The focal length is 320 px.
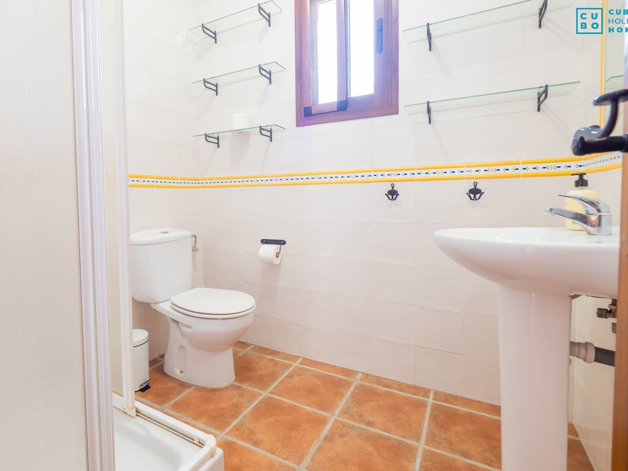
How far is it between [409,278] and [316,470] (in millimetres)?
918

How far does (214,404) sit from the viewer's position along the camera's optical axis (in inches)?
58.3

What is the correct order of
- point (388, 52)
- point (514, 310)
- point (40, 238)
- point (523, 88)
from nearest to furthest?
point (40, 238)
point (514, 310)
point (523, 88)
point (388, 52)

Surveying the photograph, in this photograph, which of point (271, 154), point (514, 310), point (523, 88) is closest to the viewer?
point (514, 310)

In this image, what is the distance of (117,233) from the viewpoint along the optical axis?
87cm

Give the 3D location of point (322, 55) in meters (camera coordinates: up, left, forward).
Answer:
(1.03, -0.05, 1.83)

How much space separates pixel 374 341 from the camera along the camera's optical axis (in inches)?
67.8

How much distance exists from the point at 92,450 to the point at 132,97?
1766mm

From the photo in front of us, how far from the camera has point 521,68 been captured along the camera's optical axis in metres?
1.36

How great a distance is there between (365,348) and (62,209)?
5.25 feet

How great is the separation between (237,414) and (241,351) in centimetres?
61

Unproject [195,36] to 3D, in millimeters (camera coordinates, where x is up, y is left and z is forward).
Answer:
(1295, 774, 2075)

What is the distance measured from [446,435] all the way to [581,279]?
3.27 ft

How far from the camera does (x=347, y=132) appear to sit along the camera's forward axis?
1726 millimetres

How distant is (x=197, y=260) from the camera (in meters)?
2.17

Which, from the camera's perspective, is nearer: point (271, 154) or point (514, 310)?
point (514, 310)

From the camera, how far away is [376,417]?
1394mm

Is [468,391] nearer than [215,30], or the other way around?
[468,391]

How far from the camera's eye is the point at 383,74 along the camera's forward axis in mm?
1631

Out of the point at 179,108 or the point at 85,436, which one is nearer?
the point at 85,436

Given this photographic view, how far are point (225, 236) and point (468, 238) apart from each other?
169 cm

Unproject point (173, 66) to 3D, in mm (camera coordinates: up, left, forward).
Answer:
(1040, 865, 1954)

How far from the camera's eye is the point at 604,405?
981mm
